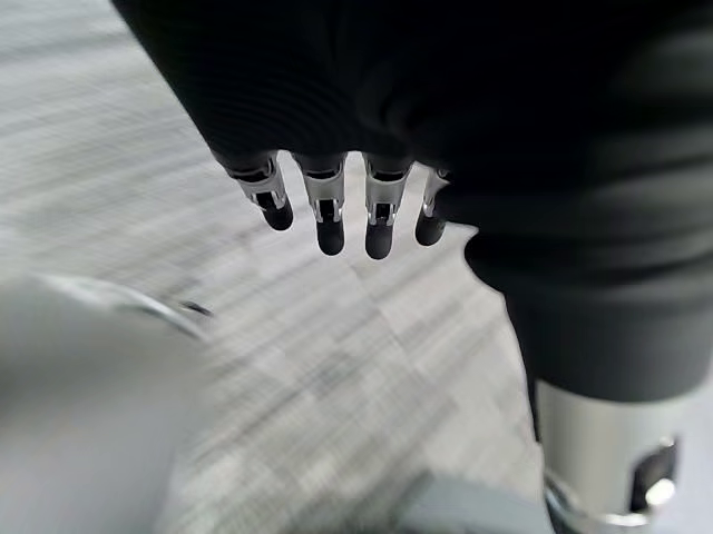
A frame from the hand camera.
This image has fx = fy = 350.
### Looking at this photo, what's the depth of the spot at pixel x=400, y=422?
Around 69.4 cm.

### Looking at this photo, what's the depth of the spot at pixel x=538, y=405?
Around 8.3 cm.

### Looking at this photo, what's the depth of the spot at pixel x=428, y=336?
Around 75.8 cm.

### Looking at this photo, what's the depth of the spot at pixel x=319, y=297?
Around 65.2 cm.

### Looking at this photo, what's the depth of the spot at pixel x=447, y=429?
Around 73.7 cm.

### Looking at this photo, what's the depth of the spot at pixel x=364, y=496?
Around 63.6 cm.

